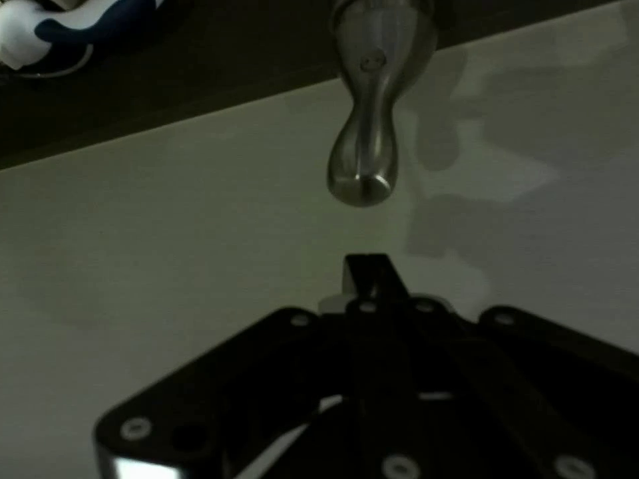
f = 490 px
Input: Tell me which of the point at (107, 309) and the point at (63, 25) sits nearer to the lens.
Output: point at (63, 25)
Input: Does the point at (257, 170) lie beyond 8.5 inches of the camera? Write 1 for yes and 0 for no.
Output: 1
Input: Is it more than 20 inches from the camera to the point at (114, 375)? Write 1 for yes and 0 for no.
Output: 0
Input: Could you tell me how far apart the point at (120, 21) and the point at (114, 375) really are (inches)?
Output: 10.5
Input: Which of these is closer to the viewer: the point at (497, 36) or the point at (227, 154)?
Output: point at (497, 36)
